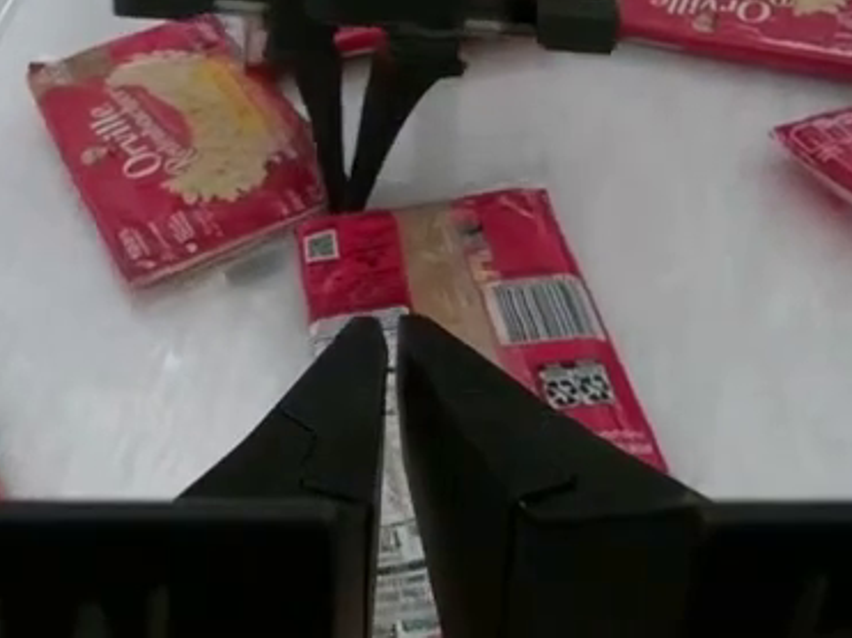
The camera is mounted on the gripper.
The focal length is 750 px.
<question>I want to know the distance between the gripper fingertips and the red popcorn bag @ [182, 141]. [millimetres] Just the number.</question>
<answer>249</answer>
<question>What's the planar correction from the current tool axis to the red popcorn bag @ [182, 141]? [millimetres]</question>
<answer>75 left; 21 down</answer>
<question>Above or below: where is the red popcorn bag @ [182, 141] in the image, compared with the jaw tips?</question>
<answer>above</answer>
